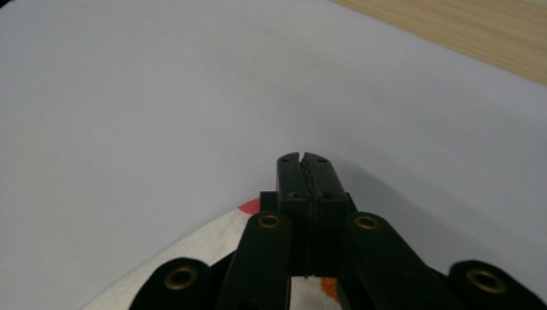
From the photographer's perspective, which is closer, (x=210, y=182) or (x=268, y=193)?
(x=268, y=193)

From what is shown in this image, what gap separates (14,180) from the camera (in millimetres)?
163

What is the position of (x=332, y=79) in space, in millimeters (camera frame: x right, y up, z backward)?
(32, 41, -154)

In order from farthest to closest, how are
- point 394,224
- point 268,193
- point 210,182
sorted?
point 210,182 > point 394,224 > point 268,193

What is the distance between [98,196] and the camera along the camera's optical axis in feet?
0.488

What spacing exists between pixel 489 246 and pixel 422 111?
6.5 cm

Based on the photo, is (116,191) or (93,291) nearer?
(93,291)

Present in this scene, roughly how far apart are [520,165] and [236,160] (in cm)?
12.7

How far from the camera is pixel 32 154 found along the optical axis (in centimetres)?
16.9

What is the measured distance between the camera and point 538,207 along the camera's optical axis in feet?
0.367

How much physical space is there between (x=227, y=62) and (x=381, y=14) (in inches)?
4.56

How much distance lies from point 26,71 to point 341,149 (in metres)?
0.230

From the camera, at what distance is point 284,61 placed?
6.50 inches

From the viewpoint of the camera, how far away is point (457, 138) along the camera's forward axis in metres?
0.129

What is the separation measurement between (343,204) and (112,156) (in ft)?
0.449

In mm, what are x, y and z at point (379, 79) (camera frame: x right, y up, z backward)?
(57, 40, -149)

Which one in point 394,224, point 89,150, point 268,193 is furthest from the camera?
point 89,150

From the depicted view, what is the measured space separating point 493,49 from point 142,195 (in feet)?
0.727

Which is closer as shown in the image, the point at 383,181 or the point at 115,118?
the point at 383,181

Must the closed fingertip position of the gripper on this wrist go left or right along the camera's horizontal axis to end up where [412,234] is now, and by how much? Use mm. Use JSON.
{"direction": "right", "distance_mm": 49}

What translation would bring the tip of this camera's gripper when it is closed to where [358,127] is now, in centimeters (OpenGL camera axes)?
(3.3, 2.0, -2.7)

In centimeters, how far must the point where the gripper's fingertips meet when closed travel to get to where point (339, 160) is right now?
3.2

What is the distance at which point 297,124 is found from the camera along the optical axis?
146 mm

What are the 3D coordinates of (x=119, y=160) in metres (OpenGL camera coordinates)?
(-0.086, -0.003, -0.156)

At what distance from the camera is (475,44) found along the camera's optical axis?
0.574 ft

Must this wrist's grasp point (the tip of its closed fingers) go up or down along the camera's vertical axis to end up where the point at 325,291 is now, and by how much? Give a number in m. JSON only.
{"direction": "down", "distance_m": 0.035}

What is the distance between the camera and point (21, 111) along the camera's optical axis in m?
0.186
